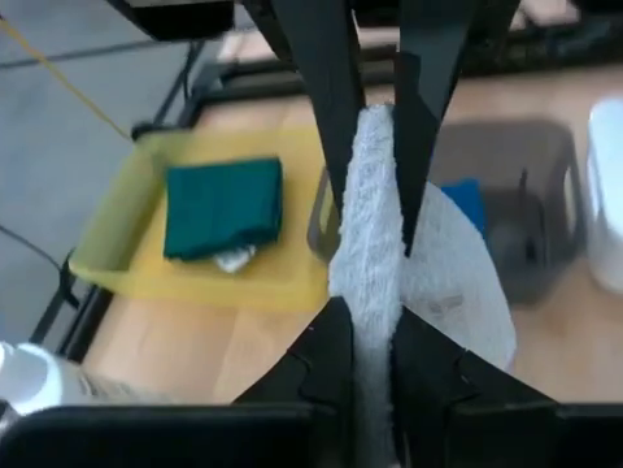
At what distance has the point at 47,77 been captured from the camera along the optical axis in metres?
2.410

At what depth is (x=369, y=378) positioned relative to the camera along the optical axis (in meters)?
0.084

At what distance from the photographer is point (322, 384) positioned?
63 mm

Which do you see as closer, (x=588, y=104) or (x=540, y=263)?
(x=540, y=263)

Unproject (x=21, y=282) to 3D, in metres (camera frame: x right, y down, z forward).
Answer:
(-1.153, 0.194, 1.678)

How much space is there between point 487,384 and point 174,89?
7.208 feet

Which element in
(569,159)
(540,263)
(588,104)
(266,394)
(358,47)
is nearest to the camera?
(266,394)

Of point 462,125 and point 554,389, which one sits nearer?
point 554,389

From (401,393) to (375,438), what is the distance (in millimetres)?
11

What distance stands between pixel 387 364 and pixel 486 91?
1.361 ft

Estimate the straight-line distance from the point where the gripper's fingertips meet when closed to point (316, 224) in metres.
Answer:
0.275

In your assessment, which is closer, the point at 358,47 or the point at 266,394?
the point at 266,394

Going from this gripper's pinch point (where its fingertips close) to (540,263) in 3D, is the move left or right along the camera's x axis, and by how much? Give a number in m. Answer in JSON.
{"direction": "right", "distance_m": 0.165}

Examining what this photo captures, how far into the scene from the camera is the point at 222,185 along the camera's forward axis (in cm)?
41.6

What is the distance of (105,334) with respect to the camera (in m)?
0.405

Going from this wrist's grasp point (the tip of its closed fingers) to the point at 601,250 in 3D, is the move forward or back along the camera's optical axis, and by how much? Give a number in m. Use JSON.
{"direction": "forward", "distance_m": 0.180}

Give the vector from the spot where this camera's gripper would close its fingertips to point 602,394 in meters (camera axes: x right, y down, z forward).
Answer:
(0.182, 0.087, 0.163)

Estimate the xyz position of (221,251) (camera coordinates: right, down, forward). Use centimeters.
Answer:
(-8.4, 1.7, 39.6)

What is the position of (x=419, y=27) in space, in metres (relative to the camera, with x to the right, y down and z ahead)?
(0.030, -0.058, 0.117)

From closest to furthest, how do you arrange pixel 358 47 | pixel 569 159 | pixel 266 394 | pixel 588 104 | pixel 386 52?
pixel 266 394 < pixel 358 47 < pixel 569 159 < pixel 588 104 < pixel 386 52

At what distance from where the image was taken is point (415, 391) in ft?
0.235

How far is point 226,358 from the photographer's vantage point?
35.9cm

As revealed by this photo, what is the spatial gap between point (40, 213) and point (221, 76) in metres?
1.690

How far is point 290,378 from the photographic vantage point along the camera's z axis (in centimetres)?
6.5

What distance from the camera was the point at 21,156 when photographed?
2.102m

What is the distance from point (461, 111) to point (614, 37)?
165 mm
